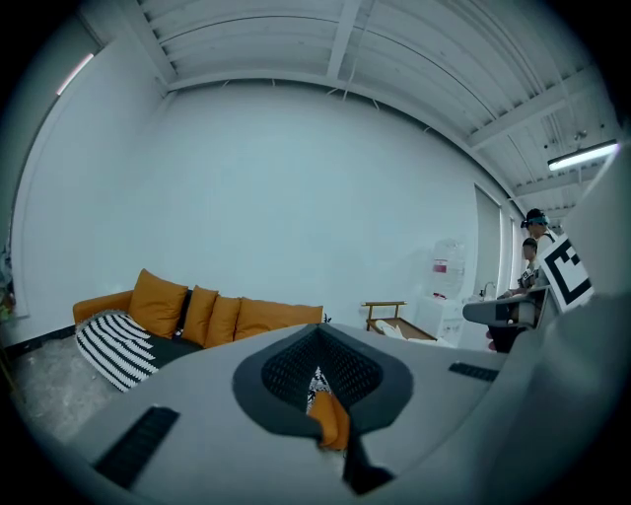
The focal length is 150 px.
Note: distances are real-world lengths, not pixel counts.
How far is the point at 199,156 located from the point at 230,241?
79.9 cm

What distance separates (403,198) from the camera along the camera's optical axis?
1.156 metres

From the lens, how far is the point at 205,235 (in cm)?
91.7

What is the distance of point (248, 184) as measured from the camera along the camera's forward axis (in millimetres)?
977

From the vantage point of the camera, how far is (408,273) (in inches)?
44.82

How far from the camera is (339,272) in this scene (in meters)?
1.061

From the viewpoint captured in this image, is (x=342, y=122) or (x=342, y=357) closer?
(x=342, y=357)

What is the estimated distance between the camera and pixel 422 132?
123.4 cm

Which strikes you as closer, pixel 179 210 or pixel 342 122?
pixel 179 210

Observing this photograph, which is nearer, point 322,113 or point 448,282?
point 448,282

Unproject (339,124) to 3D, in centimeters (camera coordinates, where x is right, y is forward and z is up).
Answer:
(20.8, 109.2, 114.9)

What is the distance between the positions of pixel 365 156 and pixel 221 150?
3.920 ft

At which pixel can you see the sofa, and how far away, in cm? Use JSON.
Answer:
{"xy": [246, 319], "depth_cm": 80.2}

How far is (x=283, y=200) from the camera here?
3.328 ft

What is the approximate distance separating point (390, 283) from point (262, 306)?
37.90 inches

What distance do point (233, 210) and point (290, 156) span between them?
1.951 feet

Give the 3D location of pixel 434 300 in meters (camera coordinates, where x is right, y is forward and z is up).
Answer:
(0.918, 0.958, -0.375)

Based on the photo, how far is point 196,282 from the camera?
0.888 meters
